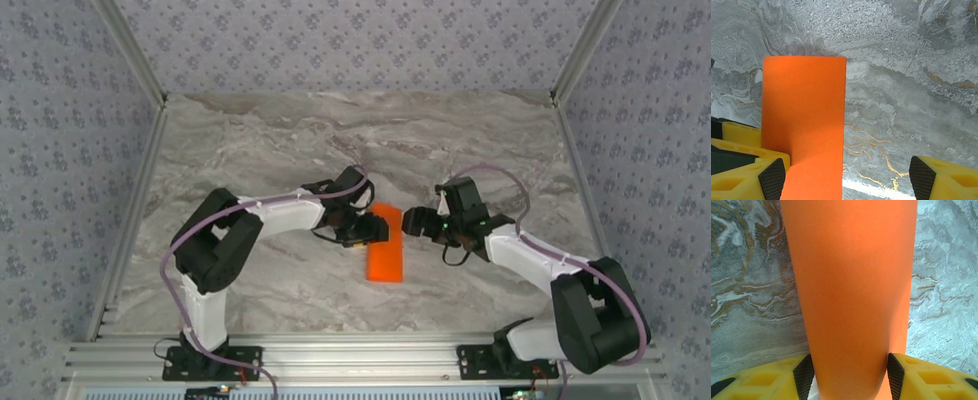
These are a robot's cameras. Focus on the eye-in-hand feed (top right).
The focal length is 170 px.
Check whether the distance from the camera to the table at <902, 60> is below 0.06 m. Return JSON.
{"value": false}
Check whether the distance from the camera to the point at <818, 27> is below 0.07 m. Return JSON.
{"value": false}
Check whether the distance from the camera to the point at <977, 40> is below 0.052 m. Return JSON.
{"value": false}
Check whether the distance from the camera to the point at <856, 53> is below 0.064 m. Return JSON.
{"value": false}
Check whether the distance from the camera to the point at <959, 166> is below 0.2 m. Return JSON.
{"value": true}
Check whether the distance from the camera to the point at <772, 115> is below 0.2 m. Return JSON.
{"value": true}
